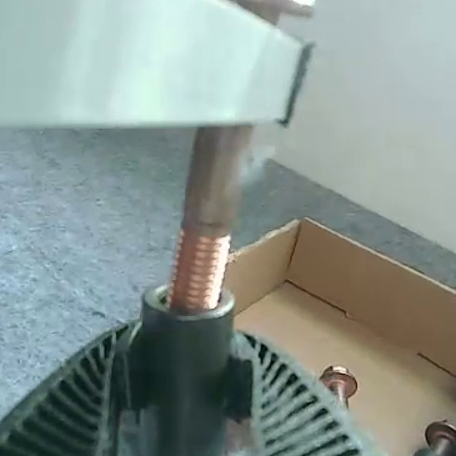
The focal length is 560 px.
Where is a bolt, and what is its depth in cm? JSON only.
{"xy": [336, 377], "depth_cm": 29.9}
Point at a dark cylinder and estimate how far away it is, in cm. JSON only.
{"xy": [184, 347], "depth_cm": 10.5}
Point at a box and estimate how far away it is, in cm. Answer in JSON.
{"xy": [431, 354], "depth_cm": 34.4}
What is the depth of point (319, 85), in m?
0.538
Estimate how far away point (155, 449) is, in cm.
11.5
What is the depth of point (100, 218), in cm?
44.4
